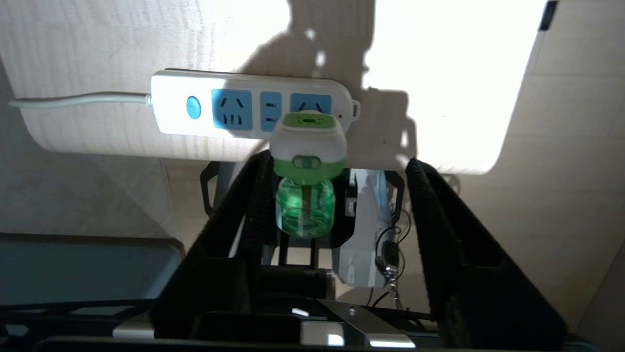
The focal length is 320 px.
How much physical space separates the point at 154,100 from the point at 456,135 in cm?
31.3

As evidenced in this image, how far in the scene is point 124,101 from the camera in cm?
33.7

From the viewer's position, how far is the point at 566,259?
1.278 metres

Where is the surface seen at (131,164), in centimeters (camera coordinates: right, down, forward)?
(-72.8, -4.4, 125.4)

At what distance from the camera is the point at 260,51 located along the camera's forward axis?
0.982 feet

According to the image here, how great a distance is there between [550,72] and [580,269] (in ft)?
2.770

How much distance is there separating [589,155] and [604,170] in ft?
0.299

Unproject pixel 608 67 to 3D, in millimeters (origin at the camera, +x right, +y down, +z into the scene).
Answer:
(953, -347, 1001)

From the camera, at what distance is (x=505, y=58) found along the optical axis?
0.294 m

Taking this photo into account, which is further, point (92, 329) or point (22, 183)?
point (22, 183)

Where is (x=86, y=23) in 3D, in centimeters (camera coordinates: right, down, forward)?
(-22.5, -15.1, 31.0)

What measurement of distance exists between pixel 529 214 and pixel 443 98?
45.91 inches

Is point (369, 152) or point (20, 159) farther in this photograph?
point (20, 159)

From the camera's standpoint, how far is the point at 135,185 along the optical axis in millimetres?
1311

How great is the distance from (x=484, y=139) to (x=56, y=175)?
5.208 feet

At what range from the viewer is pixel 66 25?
1.026 feet

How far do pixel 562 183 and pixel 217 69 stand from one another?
1333 mm

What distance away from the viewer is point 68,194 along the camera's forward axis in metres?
1.355

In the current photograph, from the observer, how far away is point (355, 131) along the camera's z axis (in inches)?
13.23

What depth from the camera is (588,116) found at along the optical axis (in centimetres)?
106.0
